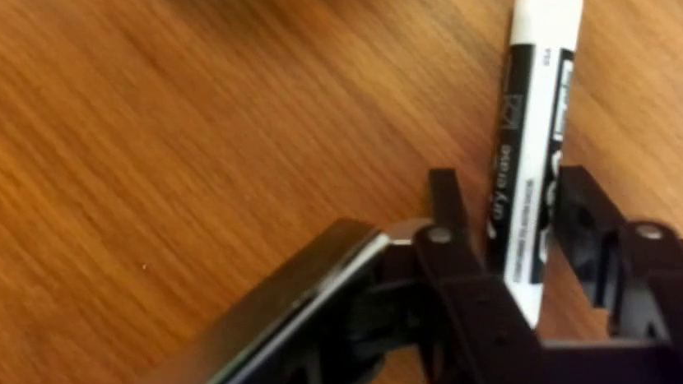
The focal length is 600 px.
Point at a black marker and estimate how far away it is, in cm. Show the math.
Position in the image: (542, 80)
Edge pixels: (496, 151), (561, 160)
Apparent size = √((561 - 496)² + (160 - 151)²) = 66 px
True size ≈ 1.8 cm
Depth = focal length · true size / apparent size = 600 · 1.8 / 66 = 16.4 cm
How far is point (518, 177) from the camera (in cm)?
16.9
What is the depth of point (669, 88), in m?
0.181
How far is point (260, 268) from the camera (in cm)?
18.3
